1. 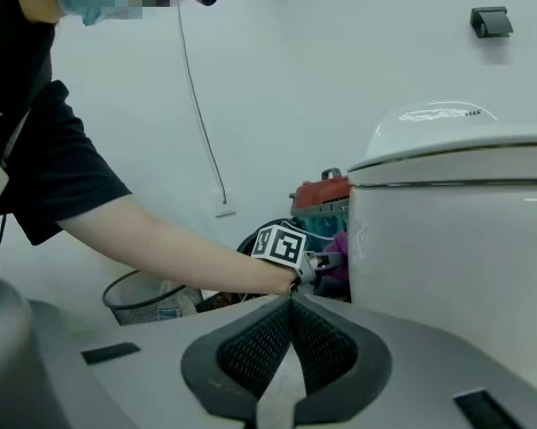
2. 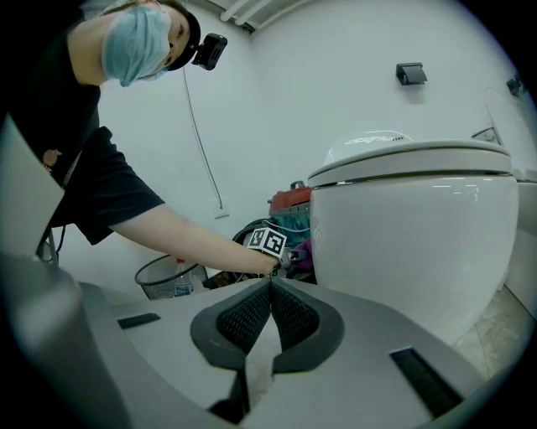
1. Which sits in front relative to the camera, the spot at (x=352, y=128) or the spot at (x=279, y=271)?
spot at (x=279, y=271)
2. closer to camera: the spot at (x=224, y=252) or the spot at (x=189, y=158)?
spot at (x=224, y=252)
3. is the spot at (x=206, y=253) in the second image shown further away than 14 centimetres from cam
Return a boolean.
true
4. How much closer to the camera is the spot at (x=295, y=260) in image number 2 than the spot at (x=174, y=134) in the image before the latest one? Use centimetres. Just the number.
17.4
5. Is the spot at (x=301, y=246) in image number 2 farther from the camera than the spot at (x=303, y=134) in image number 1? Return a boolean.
false
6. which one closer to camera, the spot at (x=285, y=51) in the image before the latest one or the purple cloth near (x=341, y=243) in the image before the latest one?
purple cloth near (x=341, y=243) in the image before the latest one
